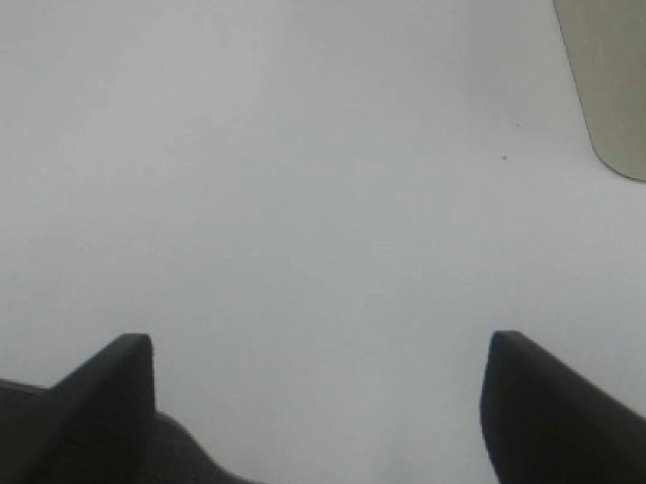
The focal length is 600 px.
Operator: Tell me the distance between the camera and the spot at pixel (85, 228). Measure in millimetres. Roughly is fine. Don't use digits.
Robot: three hundred sixty-four millimetres
Operator: Estimate depth: the spot at pixel (284, 289). Measure in millimetres. Roughly is fine. Don't use digits.
Robot: three hundred forty-six millimetres
Operator: Which would the camera see as farther away: the spot at pixel (346, 437) or the spot at pixel (505, 224)?
Robot: the spot at pixel (505, 224)
Operator: Estimate depth: the spot at pixel (469, 334). Measure in millimetres. Roughly is fine. Don't use digits.
Robot: three hundred thirty-five millimetres
Operator: For the log: distance between the spot at pixel (346, 437) and the spot at pixel (284, 289)? Measure in millimetres. Roughly is fine. Don't use digits.
Robot: eighty-eight millimetres
Operator: does the camera sit more than 600 millimetres from the spot at pixel (321, 243)
Robot: no
Operator: Say the depth of the spot at pixel (264, 302). Measure in millimetres. Roughly is fine. Don't use digits.
Robot: three hundred forty-two millimetres
